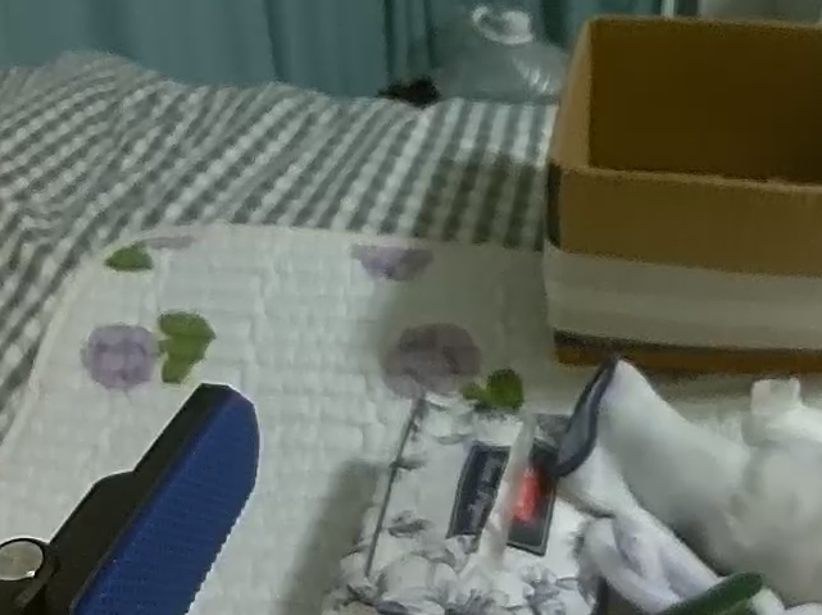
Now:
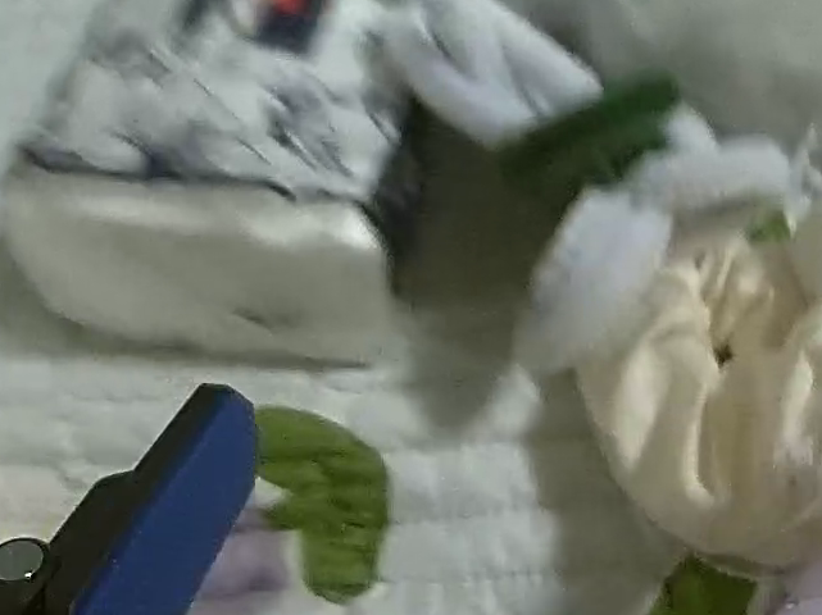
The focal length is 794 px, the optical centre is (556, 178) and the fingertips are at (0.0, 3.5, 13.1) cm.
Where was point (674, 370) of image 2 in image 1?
out of view
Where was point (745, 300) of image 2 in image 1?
out of view
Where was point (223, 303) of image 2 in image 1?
out of view
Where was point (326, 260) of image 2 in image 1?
out of view
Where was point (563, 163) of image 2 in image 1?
out of view
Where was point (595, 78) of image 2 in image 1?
[714, 575]
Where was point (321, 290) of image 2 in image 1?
out of view
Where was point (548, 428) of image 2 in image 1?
out of view
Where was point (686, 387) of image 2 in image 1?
out of view
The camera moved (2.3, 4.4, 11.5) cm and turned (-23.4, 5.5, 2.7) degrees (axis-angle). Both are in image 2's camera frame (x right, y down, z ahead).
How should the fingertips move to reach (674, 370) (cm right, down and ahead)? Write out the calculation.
Same point in image 1: out of view, so can't triangulate
Depth ≈ 14.6 cm
Right of the camera = (x - centre x) * depth / focal length = (674 - 556) * 14.6 / 794 = 2.2 cm
Down from the camera = (y - centre y) * depth / focal length = (370 - 178) * 14.6 / 794 = 3.5 cm
From the fingertips = (right, down, depth) - fingertips = (2.2, 3.5, 14.6) - (0.0, 3.5, 13.1) = (2.2, 0.0, 1.5) cm
Between the fingers? maybe
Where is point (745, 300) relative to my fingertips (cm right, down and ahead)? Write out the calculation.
Same point in image 1: out of view, so can't triangulate
Depth ≈ 15.9 cm
Right of the camera = (x - centre x) * depth / focal length = (745 - 556) * 15.9 / 794 = 3.8 cm
Down from the camera = (y - centre y) * depth / focal length = (300 - 178) * 15.9 / 794 = 2.4 cm
From the fingertips = (right, down, depth) - fingertips = (3.8, 2.4, 15.9) - (0.0, 3.5, 13.1) = (3.8, -1.1, 2.8) cm
Between the fingers? no
